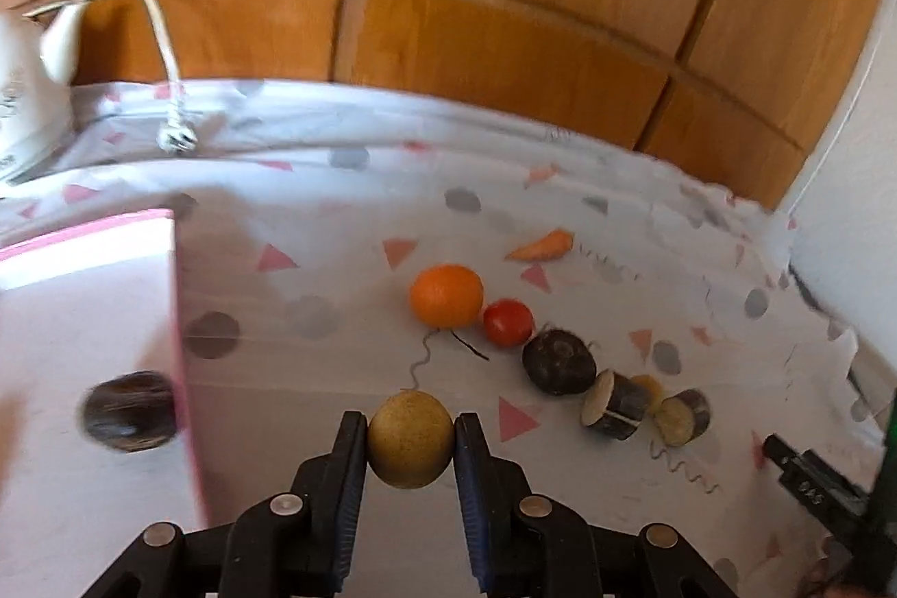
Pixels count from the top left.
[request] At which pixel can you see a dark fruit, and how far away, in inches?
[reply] (127, 411), 5 inches
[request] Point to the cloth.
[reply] (343, 275)
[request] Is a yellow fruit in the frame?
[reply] yep
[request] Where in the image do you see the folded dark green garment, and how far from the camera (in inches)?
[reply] The camera can't see the folded dark green garment from here.
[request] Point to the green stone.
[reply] This photo doesn't show any green stone.
